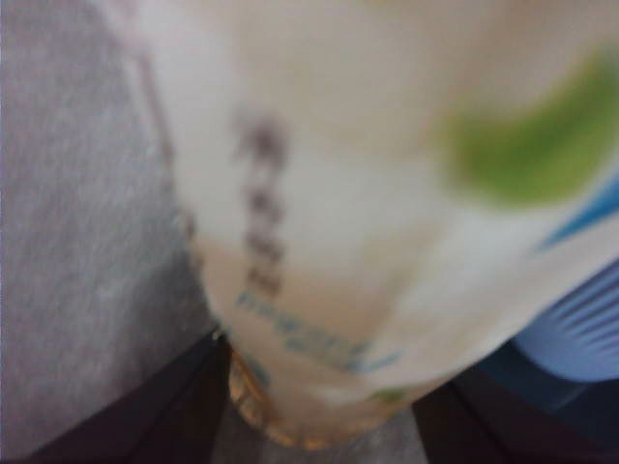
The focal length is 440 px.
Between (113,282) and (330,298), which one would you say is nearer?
(330,298)

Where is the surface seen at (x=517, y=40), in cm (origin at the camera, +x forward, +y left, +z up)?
(3.7, -1.7, 1.6)

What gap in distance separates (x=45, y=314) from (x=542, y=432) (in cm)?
14.7

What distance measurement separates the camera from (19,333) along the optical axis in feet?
0.470

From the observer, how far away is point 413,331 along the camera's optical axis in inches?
2.50

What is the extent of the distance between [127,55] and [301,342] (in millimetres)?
193

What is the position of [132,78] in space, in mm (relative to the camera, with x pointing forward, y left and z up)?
(202, 84, 70)

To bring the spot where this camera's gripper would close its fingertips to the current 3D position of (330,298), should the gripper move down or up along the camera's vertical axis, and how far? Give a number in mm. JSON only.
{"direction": "up", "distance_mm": 21}

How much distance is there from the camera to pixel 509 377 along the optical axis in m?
0.146

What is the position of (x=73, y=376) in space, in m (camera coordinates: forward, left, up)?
(0.138, 0.076, -0.045)

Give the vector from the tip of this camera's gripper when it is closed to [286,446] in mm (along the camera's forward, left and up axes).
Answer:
(11, 10, -35)

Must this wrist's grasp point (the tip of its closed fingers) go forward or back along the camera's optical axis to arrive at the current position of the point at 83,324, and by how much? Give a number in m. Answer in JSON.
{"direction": "forward", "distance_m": 0.023}

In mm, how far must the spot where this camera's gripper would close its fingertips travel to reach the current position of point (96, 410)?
73

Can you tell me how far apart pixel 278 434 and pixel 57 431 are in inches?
2.68

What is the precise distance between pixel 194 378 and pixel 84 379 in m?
0.065

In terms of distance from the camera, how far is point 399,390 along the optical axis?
0.084 m

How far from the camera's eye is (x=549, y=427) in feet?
0.240

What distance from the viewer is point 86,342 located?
14.4 centimetres

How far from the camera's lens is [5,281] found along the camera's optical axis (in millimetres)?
151

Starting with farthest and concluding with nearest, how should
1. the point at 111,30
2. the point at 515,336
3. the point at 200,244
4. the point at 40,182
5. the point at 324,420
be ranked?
the point at 111,30, the point at 40,182, the point at 515,336, the point at 324,420, the point at 200,244

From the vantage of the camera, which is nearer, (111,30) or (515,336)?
(515,336)

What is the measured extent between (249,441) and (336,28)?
126 mm

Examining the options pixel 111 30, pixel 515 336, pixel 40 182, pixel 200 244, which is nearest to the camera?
pixel 200 244

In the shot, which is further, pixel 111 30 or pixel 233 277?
pixel 111 30

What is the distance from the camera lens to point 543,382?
147mm

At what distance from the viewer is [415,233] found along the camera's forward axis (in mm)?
45

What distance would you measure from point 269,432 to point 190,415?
3.4 cm
